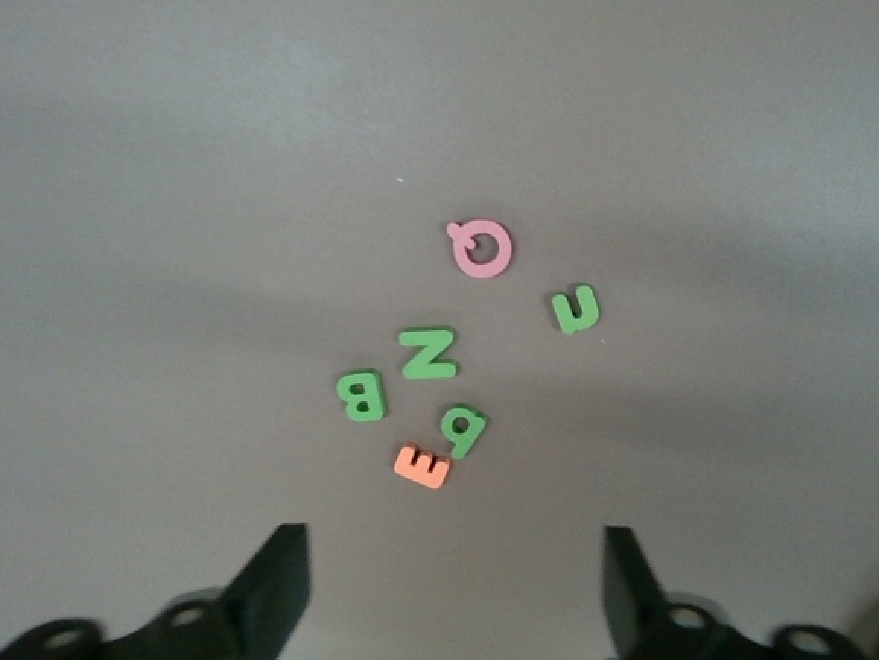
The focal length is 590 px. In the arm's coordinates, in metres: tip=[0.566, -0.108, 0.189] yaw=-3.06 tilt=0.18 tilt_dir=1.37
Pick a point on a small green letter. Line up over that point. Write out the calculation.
Small green letter: at (461, 425)
Going straight down, the gripper lands at: (490, 363)
Error right in the picture ≈ -0.019 m
Error up in the picture ≈ -0.040 m
Picture right, in the arm's axes = (cos(yaw), sin(yaw)) = (cos(-3.06), sin(-3.06)) = (-0.997, -0.082)
Picture up, in the arm's axes = (-sin(yaw), cos(yaw)) = (0.082, -0.997)
Move = error right * picture right + error up * picture up = -0.019 * (-0.997, -0.082) + (-0.040) * (0.082, -0.997) = (0.016, 0.041) m
Goal = tip + move = (0.566, -0.108) + (0.016, 0.041) = (0.582, -0.067) m
Length of the move = sqrt(0.016^2 + 0.041^2) = 0.044 m
Already lined up (within 0.02 m)? 0.044 >= 0.02, so no
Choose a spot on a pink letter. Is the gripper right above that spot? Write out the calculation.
Pink letter: at (461, 231)
Going straight down, the gripper lands at: (490, 363)
Error right in the picture ≈ -0.015 m
Error up in the picture ≈ 0.079 m
Picture right, in the arm's axes = (cos(yaw), sin(yaw)) = (cos(-3.06), sin(-3.06)) = (-0.997, -0.082)
Picture up, in the arm's axes = (-sin(yaw), cos(yaw)) = (0.082, -0.997)
Move = error right * picture right + error up * picture up = -0.015 * (-0.997, -0.082) + 0.079 * (0.082, -0.997) = (0.021, -0.078) m
Goal = tip + move = (0.566, -0.108) + (0.021, -0.078) = (0.587, -0.186) m
Length of the move = sqrt(0.021^2 + (-0.078)^2) = 0.081 m
Lined up (within 0.02 m)? 0.081 >= 0.02, so no
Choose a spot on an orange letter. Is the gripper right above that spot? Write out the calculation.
Orange letter: at (420, 467)
Going straight down, the gripper lands at: (490, 363)
Error right in the picture ≈ -0.046 m
Error up in the picture ≈ -0.067 m
Picture right, in the arm's axes = (cos(yaw), sin(yaw)) = (cos(-3.06), sin(-3.06)) = (-0.997, -0.082)
Picture up, in the arm's axes = (-sin(yaw), cos(yaw)) = (0.082, -0.997)
Move = error right * picture right + error up * picture up = -0.046 * (-0.997, -0.082) + (-0.067) * (0.082, -0.997) = (0.040, 0.071) m
Goal = tip + move = (0.566, -0.108) + (0.040, 0.071) = (0.606, -0.037) m
Length of the move = sqrt(0.040^2 + 0.071^2) = 0.081 m
Lined up (within 0.02 m)? 0.081 >= 0.02, so no
